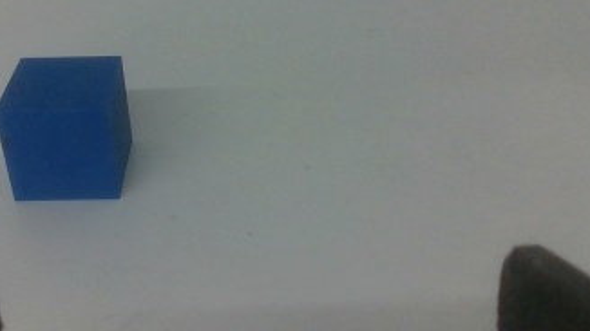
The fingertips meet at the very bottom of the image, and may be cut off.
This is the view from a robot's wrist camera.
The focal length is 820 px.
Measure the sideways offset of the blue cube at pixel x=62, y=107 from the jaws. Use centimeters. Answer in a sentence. Measured sideways from the fingers, the position of the blue cube at pixel x=62, y=107 is 7.8cm to the left.
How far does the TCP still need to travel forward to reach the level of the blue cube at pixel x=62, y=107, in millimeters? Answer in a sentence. Looking down the gripper's axis, the fingertips are behind the blue cube at pixel x=62, y=107 by 240mm.
